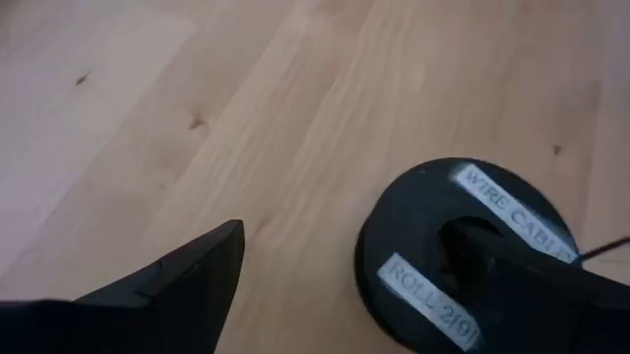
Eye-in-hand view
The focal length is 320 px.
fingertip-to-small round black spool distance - 3.1 cm
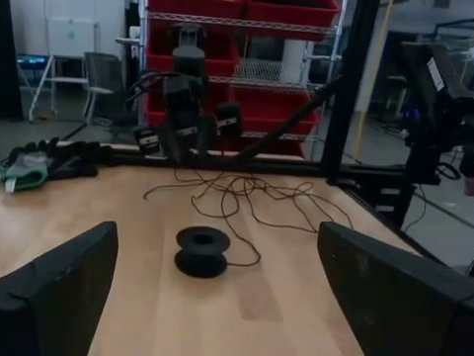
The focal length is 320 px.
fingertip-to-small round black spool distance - 31.1 cm
